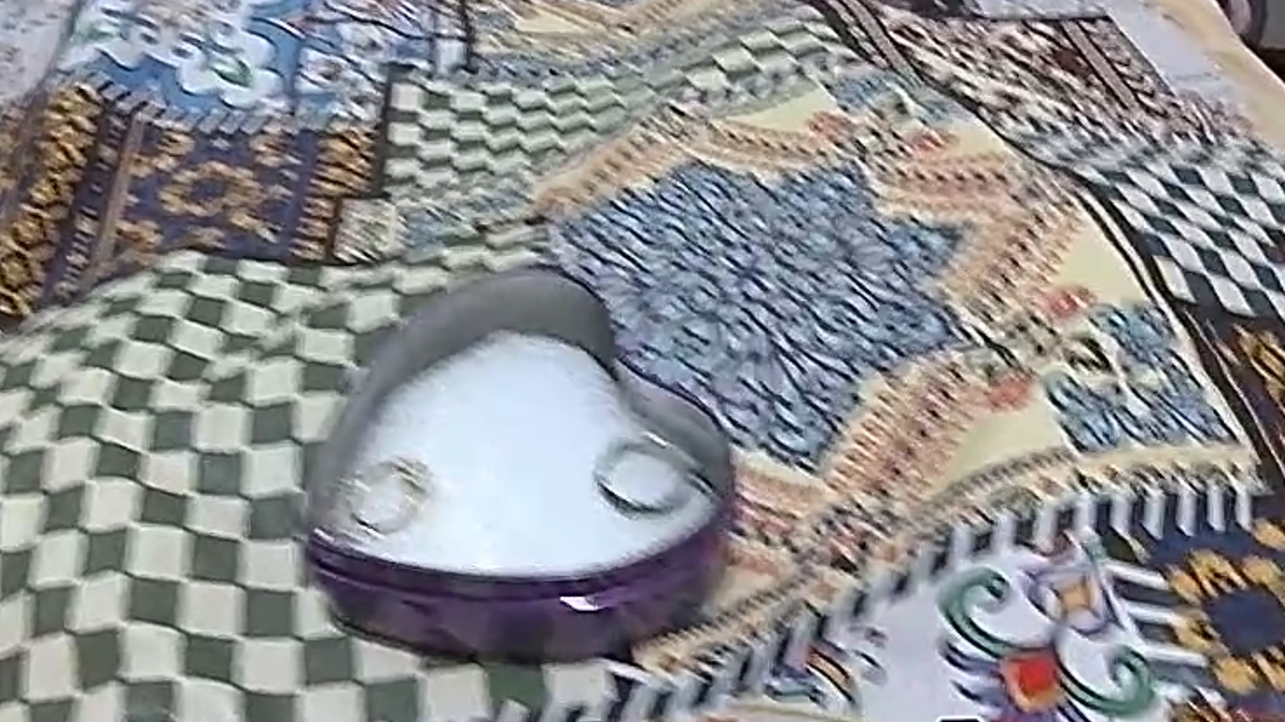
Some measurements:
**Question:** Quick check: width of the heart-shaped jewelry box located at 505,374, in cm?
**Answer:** About 9.9 cm

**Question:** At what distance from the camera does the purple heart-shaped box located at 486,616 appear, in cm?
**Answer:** About 23.0 cm

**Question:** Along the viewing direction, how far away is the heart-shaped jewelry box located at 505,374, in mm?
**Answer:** About 268 mm

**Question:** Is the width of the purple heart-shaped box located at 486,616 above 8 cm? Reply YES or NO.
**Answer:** YES

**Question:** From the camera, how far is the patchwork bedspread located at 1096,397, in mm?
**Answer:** About 267 mm

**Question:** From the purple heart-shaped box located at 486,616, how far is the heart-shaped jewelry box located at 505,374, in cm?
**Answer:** About 6.9 cm

